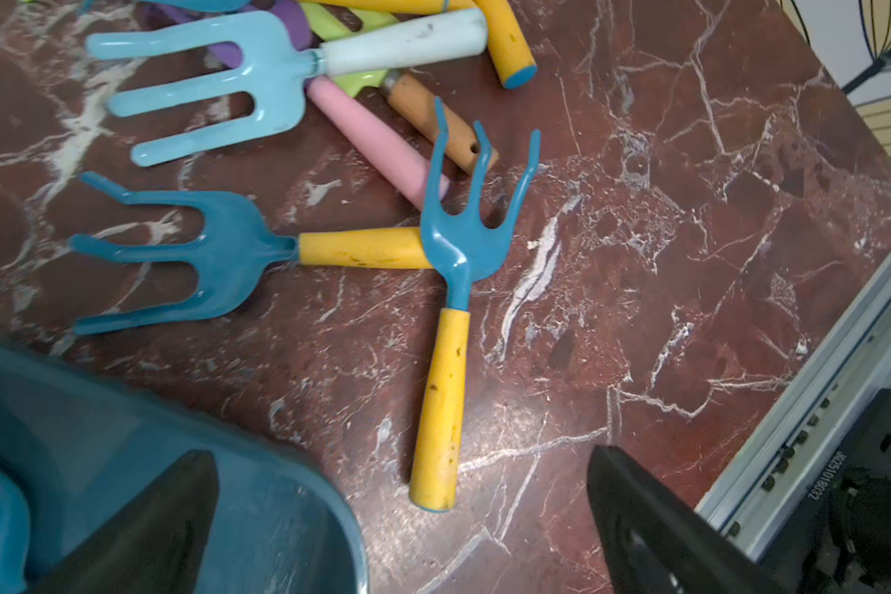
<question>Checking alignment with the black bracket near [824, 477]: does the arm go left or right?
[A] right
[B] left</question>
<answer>A</answer>
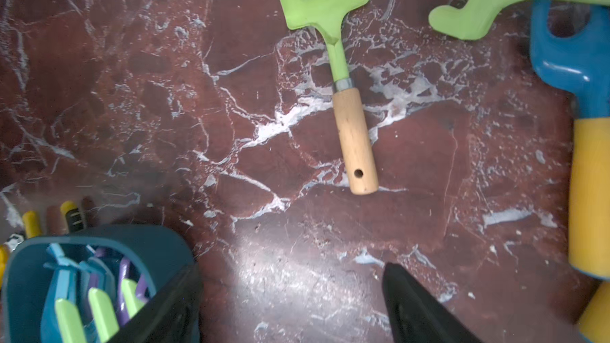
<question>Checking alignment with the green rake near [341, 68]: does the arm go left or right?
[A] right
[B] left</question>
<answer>A</answer>
